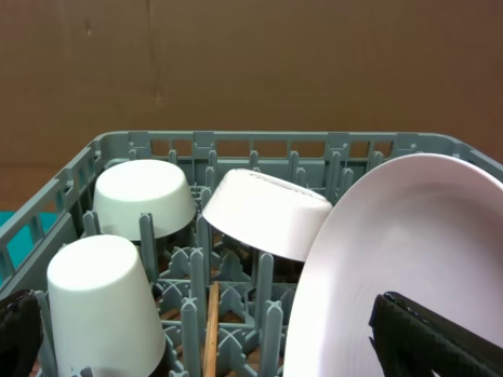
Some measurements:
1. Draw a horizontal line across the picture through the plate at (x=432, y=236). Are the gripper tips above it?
No.
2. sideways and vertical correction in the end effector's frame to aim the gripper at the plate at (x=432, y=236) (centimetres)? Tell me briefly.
It's 11.3 cm right and 2.7 cm down.
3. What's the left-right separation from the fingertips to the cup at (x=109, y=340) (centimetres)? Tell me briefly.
Something like 6.0 cm left.
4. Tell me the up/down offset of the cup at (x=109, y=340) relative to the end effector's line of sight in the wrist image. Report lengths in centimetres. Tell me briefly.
About 10.7 cm down.
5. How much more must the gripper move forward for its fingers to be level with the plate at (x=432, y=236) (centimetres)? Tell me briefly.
That'd be 7.7 cm.
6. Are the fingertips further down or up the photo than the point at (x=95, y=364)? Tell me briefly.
In the photo, the fingertips appear further up.
